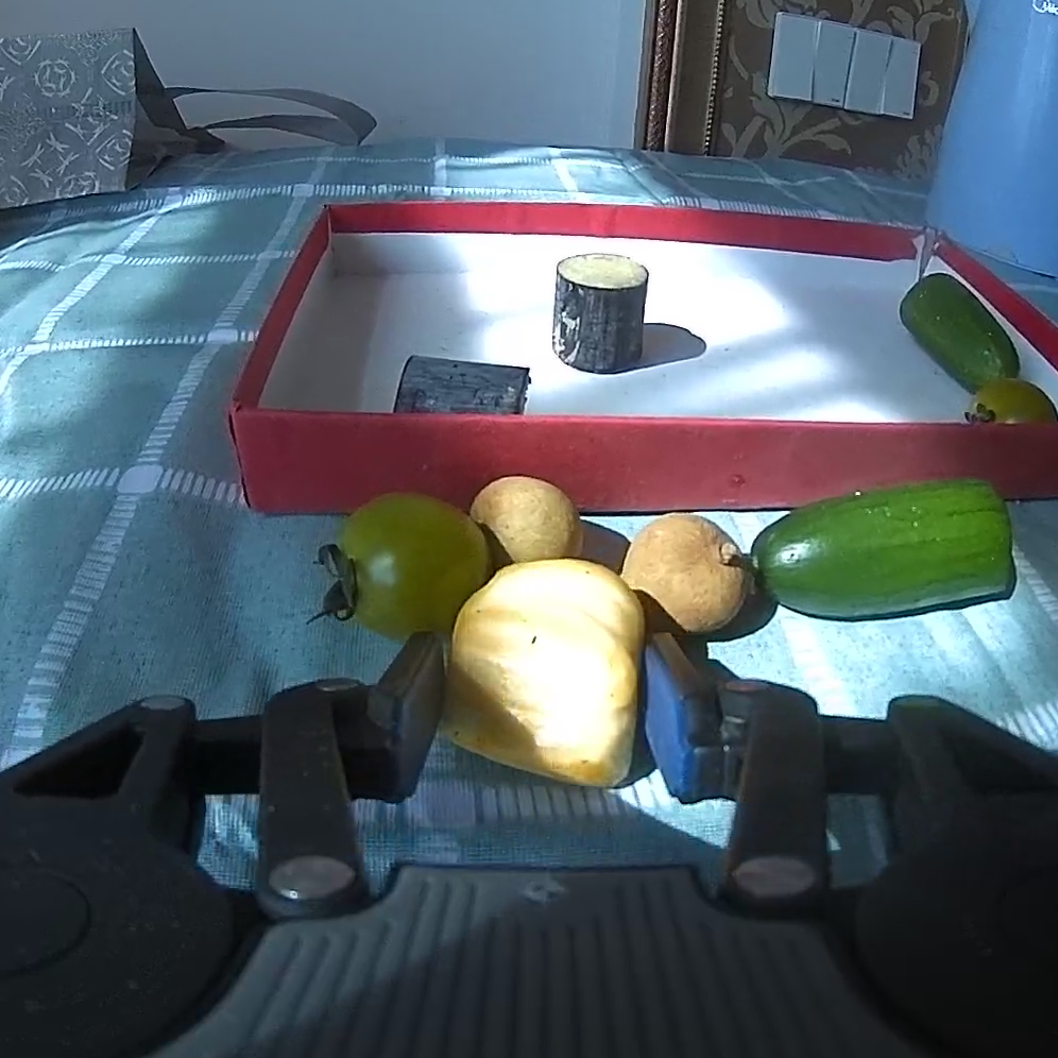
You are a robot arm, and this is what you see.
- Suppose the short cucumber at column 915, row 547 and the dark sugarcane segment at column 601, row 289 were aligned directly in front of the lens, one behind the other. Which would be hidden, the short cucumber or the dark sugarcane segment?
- The dark sugarcane segment.
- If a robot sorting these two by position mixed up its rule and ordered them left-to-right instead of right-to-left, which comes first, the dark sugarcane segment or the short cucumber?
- The dark sugarcane segment.
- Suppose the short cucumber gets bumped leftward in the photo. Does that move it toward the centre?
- Yes.
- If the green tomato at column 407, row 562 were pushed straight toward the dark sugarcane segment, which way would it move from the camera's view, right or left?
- Right.
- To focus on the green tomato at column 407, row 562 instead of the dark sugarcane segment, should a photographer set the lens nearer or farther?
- Nearer.
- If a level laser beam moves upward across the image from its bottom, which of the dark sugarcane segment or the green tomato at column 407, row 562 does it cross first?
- The green tomato.
